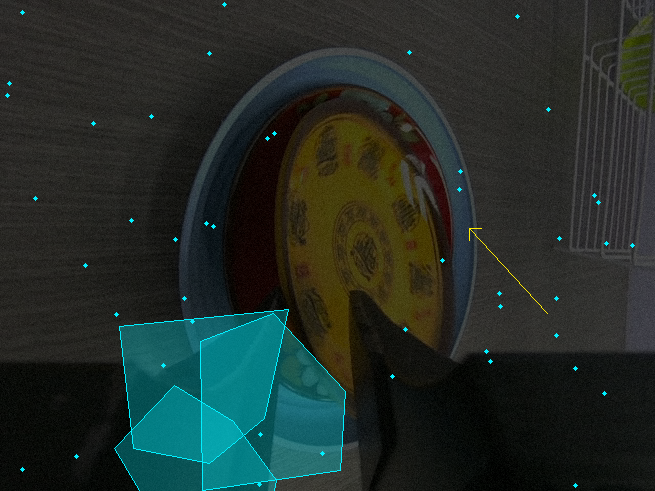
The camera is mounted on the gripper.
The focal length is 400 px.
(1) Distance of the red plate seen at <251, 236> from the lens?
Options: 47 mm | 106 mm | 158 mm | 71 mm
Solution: 158 mm
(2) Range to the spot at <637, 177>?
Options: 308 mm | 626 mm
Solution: 626 mm
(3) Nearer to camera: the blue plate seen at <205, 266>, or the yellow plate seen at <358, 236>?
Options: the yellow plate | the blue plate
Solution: the blue plate
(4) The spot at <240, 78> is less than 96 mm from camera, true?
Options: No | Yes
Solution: No
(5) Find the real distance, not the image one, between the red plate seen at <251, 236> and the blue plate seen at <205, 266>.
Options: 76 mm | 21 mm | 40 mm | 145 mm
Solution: 21 mm
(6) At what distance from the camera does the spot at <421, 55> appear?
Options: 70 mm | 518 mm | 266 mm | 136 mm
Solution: 266 mm
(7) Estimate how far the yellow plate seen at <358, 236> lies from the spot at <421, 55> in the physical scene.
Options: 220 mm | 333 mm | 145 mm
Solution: 145 mm
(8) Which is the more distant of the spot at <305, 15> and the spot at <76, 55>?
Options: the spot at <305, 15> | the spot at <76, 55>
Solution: the spot at <305, 15>
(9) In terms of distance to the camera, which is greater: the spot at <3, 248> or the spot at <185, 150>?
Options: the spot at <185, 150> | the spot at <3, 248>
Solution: the spot at <185, 150>
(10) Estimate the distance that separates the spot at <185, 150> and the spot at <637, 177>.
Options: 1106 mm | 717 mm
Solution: 717 mm
